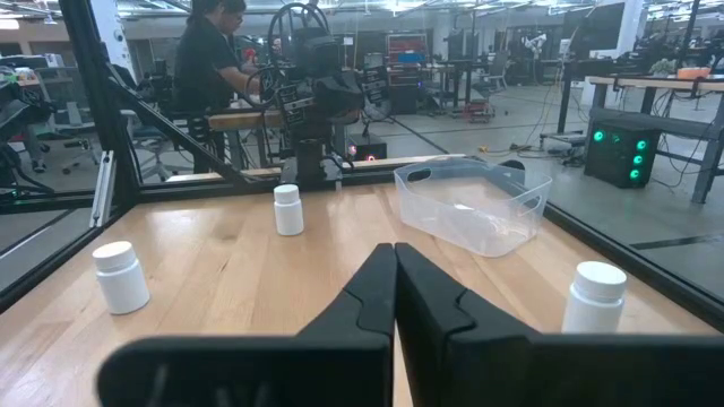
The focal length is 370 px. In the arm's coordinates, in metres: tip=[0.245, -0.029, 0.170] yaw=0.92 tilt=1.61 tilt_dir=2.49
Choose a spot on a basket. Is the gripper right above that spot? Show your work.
Basket: at (496, 221)
Going straight down, the gripper lands: below the picture
Offset right in the picture ~ 0.153 m
Offset up in the picture ~ 0.339 m
Picture right, in the arm's axes = (cos(yaw), sin(yaw)) = (cos(0.92), sin(0.92)) = (0.606, 0.796)
Picture up, in the arm's axes = (-sin(yaw), cos(yaw)) = (-0.796, 0.606)
Move = offset right * picture right + offset up * picture up = 0.153 * (0.606, 0.796) + 0.339 * (-0.796, 0.606) = (-0.177, 0.327) m
New position = tip + move = (0.245, -0.029) + (-0.177, 0.327) = (0.068, 0.298) m
Length of the move = sqrt((-0.177)**2 + 0.327**2) = 0.372 m
Lined up (within 0.02 m)? 0.372 >= 0.02, so no
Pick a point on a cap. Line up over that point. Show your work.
Cap: at (600, 282)
Going straight down, the gripper lands: below the picture
Offset right in the picture ~ 0.179 m
Offset up in the picture ~ 0.166 m
Picture right, in the arm's axes = (cos(yaw), sin(yaw)) = (cos(0.92), sin(0.92)) = (0.606, 0.796)
Picture up, in the arm's axes = (-sin(yaw), cos(yaw)) = (-0.796, 0.606)
Move = offset right * picture right + offset up * picture up = 0.179 * (0.606, 0.796) + 0.166 * (-0.796, 0.606) = (-0.024, 0.243) m
New position = tip + move = (0.245, -0.029) + (-0.024, 0.243) = (0.221, 0.214) m
Length of the move = sqrt((-0.024)**2 + 0.243**2) = 0.244 m
Already lined up (within 0.02 m)? 0.244 >= 0.02, so no
